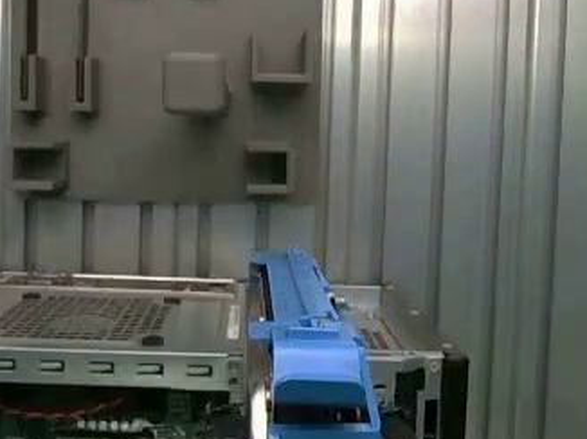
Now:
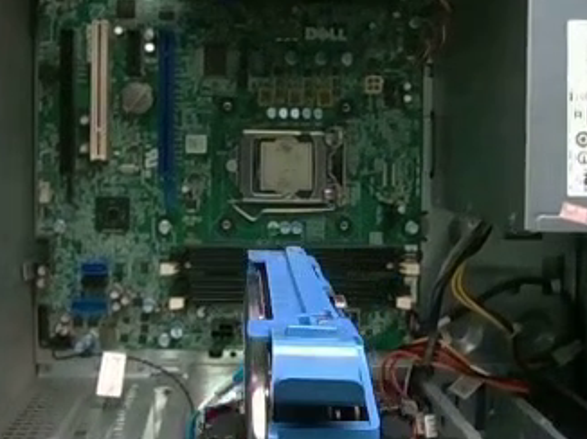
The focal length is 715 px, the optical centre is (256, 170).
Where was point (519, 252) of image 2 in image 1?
out of view
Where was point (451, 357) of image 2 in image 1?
out of view
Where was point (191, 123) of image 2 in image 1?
[10, 428]
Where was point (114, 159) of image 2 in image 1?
out of view
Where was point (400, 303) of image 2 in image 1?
out of view
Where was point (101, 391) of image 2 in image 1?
out of view
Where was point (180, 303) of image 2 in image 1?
out of view
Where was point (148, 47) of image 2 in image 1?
out of view
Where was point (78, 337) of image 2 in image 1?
out of view
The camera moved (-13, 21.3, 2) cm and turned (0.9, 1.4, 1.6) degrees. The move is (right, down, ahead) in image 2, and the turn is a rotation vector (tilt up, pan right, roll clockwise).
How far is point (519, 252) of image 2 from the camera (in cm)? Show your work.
In image 1: out of view, so can't triangulate
Depth: about 46.3 cm
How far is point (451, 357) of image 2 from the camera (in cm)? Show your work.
In image 1: out of view, so can't triangulate
Depth: about 41.7 cm
